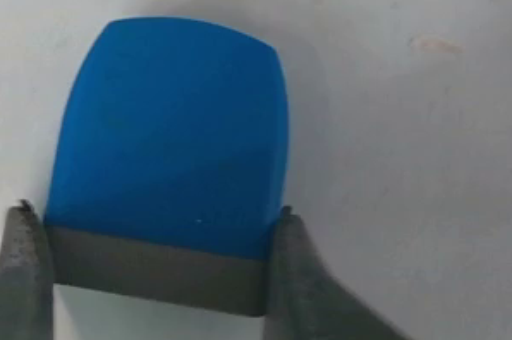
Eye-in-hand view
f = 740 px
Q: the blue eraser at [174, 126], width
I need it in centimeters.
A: 4.0 cm.
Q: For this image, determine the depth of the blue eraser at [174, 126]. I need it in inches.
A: 5.2 in.
